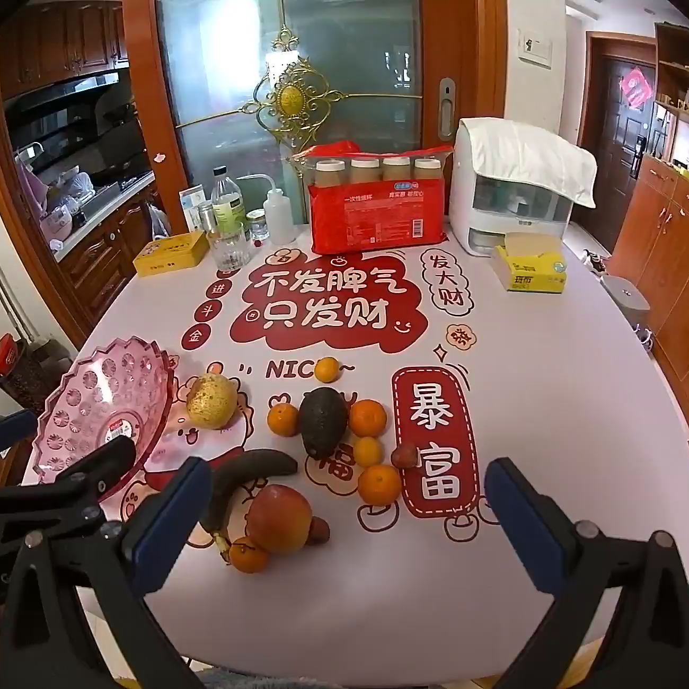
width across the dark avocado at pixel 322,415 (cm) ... 5
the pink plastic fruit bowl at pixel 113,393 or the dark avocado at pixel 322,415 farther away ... pink plastic fruit bowl
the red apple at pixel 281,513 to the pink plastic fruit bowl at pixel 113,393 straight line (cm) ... 36
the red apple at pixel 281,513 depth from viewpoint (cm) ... 27
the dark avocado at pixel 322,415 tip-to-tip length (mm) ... 79
